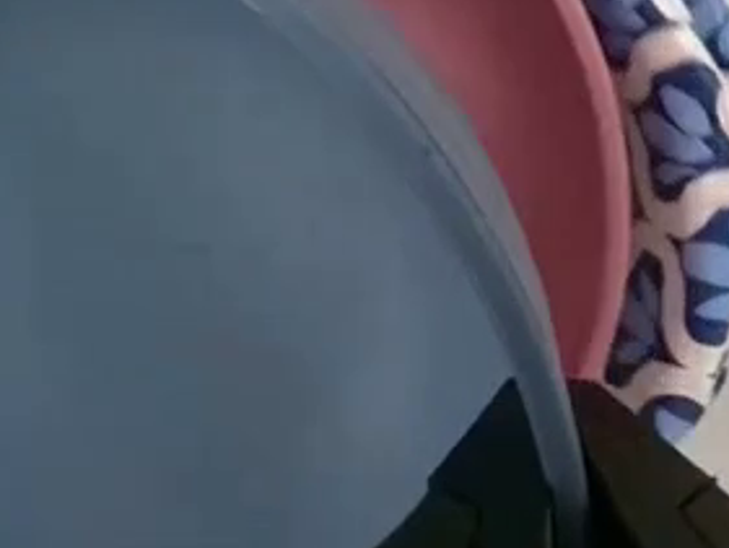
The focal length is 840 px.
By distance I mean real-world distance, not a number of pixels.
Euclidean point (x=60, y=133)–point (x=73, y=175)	0.6 centimetres
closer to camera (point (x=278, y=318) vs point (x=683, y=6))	point (x=278, y=318)
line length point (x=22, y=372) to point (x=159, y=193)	4.2 centimetres
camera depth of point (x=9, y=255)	13.4 centimetres
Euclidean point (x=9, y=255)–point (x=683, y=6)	12.4 centimetres
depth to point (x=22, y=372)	14.0 centimetres
